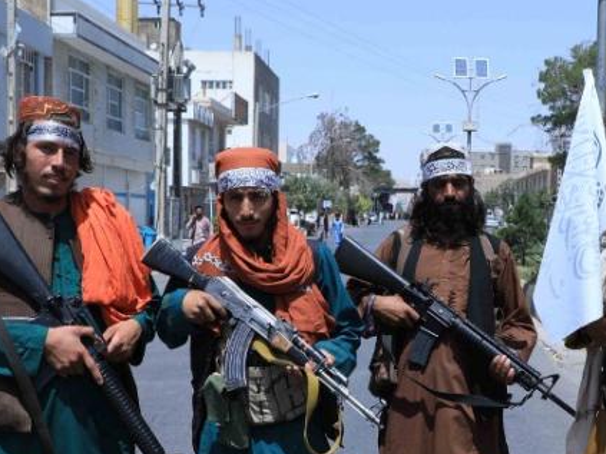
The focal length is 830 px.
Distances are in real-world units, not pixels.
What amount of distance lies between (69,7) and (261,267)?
87.5 feet

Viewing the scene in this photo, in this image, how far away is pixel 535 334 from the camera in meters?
3.17

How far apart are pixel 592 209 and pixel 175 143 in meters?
26.7

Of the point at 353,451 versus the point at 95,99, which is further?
the point at 95,99

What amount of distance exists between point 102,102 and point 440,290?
2762cm

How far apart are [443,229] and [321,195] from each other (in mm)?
50746

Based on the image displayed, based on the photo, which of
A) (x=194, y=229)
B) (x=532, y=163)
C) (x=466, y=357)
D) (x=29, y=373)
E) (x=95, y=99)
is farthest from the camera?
(x=532, y=163)

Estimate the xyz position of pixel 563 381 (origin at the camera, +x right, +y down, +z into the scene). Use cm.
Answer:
(234, 139, 726)

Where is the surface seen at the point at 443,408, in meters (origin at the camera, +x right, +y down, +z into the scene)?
(0.50, 0.65, 2.93)

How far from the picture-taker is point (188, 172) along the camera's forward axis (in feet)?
137

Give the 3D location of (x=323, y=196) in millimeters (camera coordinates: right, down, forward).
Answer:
(1364, -1986, 54634)

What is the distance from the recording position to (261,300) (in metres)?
2.65

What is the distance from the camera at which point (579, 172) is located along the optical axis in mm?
2327

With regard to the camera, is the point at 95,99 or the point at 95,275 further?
the point at 95,99

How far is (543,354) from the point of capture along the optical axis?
854 centimetres

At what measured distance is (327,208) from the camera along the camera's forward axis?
51.7 metres

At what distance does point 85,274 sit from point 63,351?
26 cm

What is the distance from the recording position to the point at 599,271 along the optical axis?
221 centimetres

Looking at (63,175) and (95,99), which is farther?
(95,99)

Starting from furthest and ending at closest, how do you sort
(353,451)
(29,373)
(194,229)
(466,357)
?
(194,229) > (353,451) > (466,357) > (29,373)

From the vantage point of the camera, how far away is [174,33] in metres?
45.7

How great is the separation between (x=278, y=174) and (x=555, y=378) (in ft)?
4.47

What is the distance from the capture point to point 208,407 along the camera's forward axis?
2.53 metres
